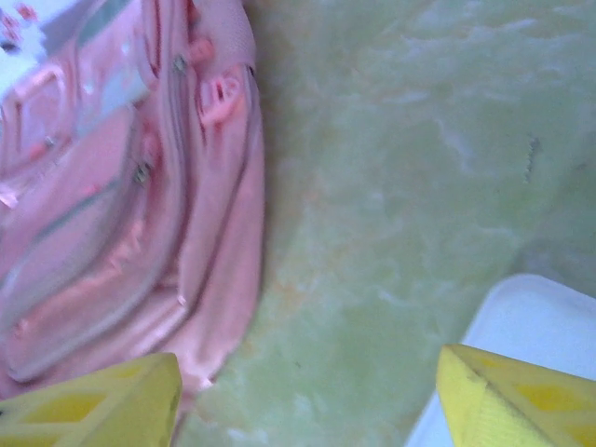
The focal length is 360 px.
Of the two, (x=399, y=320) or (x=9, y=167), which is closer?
(x=399, y=320)

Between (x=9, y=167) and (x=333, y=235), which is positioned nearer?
(x=333, y=235)

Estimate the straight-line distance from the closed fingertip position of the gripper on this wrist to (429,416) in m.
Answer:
0.133

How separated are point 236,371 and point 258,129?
0.174m

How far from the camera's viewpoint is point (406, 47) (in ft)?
0.808

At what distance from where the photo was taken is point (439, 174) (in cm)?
21.6

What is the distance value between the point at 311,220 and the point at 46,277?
17.9 cm

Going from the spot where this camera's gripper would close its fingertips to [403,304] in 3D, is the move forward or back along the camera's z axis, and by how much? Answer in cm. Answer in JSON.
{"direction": "forward", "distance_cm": 11.7}

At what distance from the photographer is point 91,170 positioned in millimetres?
264

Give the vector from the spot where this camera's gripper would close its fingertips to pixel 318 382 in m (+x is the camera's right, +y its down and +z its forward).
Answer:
(0.009, 0.063, 0.133)

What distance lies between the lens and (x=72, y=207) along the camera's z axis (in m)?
0.255

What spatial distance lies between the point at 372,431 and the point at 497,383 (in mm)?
159

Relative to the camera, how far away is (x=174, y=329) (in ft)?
0.733

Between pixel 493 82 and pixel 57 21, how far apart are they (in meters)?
0.511

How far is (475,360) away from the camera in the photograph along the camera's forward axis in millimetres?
79

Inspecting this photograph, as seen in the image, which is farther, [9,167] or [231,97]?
[9,167]

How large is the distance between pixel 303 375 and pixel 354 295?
0.062 m

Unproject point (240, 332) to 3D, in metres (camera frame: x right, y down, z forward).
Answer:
(-0.041, 0.075, 0.250)

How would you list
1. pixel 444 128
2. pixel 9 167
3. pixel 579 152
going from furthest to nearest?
pixel 9 167 > pixel 444 128 > pixel 579 152

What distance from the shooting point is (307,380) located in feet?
0.755

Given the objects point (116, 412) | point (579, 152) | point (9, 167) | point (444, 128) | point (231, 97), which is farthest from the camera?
point (9, 167)

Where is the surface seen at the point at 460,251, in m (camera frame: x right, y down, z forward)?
(0.089, 0.015, 0.201)

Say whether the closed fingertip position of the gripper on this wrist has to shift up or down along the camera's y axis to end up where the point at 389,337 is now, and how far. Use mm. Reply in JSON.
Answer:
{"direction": "down", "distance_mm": 29}

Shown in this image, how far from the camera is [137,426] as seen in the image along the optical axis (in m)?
0.072

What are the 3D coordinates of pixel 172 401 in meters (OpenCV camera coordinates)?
(-0.032, 0.045, 0.090)

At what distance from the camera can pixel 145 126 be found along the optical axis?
10.86 inches

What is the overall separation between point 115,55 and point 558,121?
363mm
